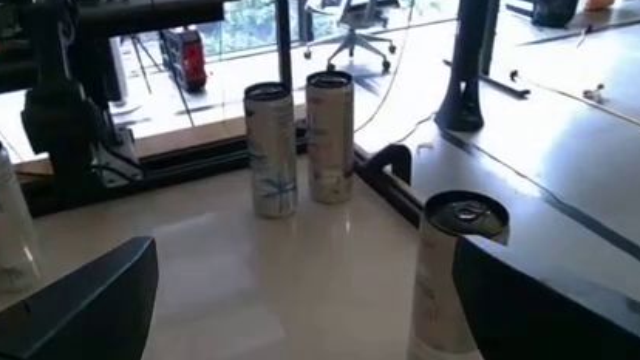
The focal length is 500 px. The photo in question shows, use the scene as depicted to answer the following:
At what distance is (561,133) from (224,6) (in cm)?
216.6

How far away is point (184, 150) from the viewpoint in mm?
740

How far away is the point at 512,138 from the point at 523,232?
0.812 m

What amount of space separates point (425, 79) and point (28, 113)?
3114mm

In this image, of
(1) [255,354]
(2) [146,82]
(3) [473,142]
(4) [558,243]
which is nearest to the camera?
(1) [255,354]

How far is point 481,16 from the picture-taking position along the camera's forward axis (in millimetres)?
2528

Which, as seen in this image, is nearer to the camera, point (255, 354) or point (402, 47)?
point (255, 354)

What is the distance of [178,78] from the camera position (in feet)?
10.861

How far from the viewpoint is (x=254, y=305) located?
0.494 metres

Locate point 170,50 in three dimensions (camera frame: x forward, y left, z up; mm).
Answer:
(3266, 1005, 875)

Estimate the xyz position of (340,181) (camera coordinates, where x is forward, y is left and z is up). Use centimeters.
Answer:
(62.8, -2.4, -0.2)

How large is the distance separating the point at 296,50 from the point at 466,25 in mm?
1447

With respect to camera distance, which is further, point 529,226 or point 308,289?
point 529,226

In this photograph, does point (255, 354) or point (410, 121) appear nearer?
point (255, 354)

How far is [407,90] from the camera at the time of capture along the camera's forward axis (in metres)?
3.259

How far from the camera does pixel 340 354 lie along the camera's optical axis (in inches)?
17.55

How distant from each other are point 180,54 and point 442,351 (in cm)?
315.6

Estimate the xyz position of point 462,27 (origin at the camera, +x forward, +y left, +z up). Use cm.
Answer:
(256.8, -70.4, 76.4)

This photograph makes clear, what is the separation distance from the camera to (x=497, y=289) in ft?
0.307

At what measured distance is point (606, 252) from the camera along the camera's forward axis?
1.941 m

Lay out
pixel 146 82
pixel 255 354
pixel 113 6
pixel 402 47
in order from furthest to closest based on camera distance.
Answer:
pixel 402 47 → pixel 146 82 → pixel 113 6 → pixel 255 354

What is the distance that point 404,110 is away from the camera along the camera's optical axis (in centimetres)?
300.7

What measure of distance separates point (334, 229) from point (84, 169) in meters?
0.332
